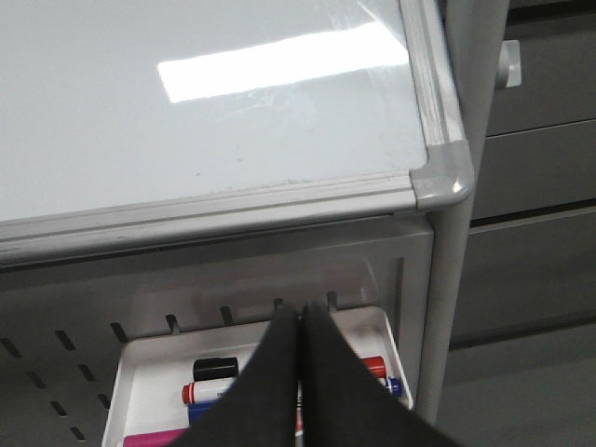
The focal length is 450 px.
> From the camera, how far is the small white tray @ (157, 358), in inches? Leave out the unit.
14
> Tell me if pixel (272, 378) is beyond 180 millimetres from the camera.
No.
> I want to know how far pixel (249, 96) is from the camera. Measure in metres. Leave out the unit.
0.25
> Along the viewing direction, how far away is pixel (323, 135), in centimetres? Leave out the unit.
24
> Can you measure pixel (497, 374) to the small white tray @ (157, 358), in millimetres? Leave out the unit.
1012
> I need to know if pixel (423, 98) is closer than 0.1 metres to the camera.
No.
